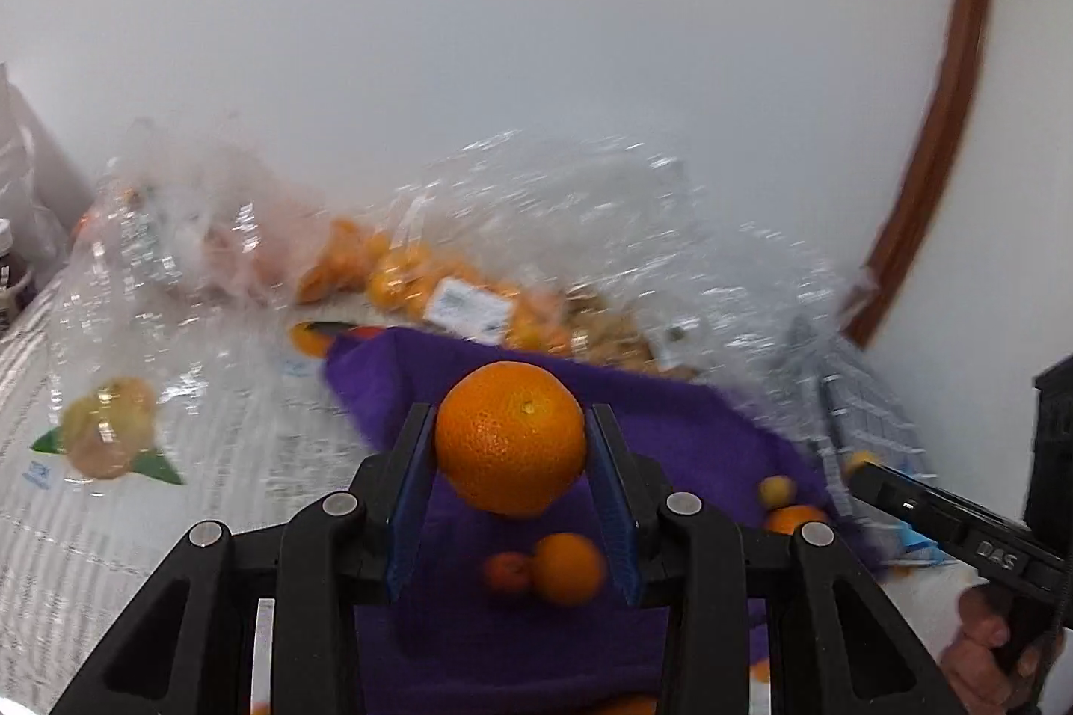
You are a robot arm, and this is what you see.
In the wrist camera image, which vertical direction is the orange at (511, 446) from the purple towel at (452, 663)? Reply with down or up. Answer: Up
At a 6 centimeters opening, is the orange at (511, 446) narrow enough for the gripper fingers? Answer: Yes
